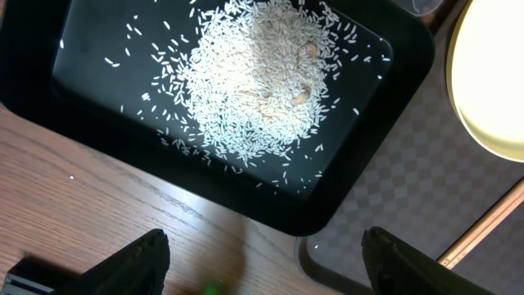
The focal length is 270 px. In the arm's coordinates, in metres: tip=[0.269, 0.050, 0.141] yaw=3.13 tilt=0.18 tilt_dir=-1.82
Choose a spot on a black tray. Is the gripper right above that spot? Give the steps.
Black tray: pixel (68, 99)
Spot straight below the gripper: (256, 139)
Offset right in the image ~ -0.161 m
Offset up in the image ~ 0.034 m
Image right, in the arm's axes = (cos(yaw), sin(yaw)) = (cos(3.13), sin(3.13)) = (-1.000, 0.012)
Image up, in the arm's axes = (-sin(yaw), cos(yaw)) = (-0.012, -1.000)
Move = offset right * image right + offset up * image up = -0.161 * (-1.000, 0.012) + 0.034 * (-0.012, -1.000) = (0.161, -0.036) m
Goal = tip + move = (0.269, 0.050) + (0.161, -0.036) = (0.430, 0.014) m
Distance to move = sqrt(0.161**2 + (-0.036)**2) = 0.165 m
Lined up (within 0.02 m)? 0.165 >= 0.02, so no
